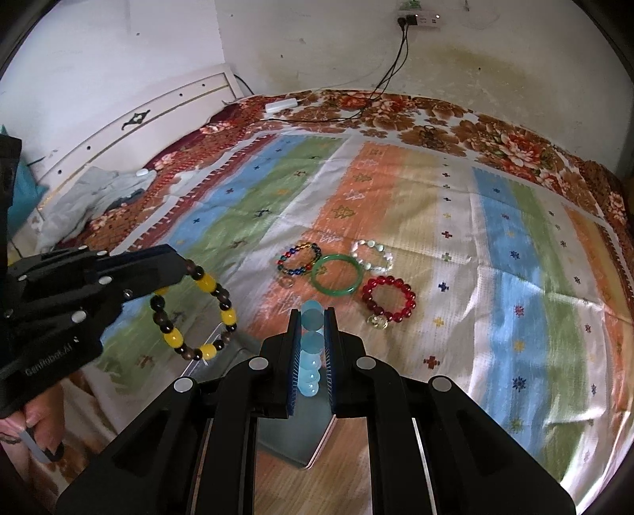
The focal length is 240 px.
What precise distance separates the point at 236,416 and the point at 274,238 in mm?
359

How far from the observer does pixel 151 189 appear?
1.904ft

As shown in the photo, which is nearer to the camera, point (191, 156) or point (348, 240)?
point (348, 240)

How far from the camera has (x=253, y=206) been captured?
468mm

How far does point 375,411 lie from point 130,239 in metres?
0.586

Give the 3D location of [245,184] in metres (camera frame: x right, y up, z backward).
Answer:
(-0.164, 0.173, -0.531)

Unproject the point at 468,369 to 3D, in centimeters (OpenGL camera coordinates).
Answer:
(17.9, -12.8, -22.3)

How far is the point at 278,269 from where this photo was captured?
355 millimetres

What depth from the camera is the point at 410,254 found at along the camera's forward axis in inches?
13.88

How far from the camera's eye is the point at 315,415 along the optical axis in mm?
216

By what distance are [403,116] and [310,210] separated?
24.37 inches

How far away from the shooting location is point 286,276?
13.67 inches

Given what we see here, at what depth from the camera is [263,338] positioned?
28.2 centimetres

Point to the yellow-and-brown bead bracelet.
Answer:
[194, 313]

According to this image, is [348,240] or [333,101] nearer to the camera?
[348,240]

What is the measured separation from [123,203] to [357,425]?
2.487ft

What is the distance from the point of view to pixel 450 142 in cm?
63.1

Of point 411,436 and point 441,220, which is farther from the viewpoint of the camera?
point 441,220
